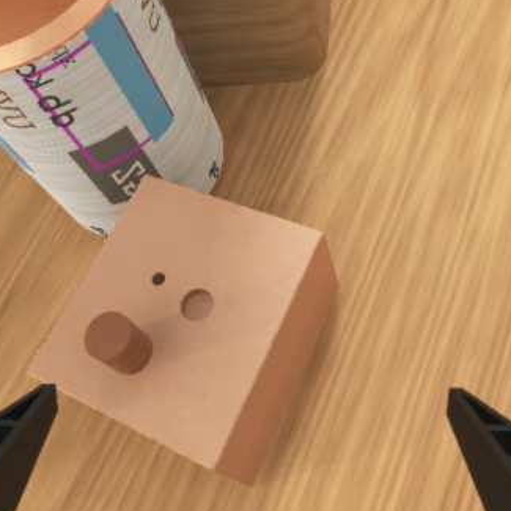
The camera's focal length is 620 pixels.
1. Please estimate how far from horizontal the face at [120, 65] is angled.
90 degrees
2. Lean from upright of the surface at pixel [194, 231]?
90 degrees
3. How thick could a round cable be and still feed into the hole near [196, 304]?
1 cm
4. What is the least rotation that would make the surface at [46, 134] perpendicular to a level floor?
0 degrees
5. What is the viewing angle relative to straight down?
28 degrees
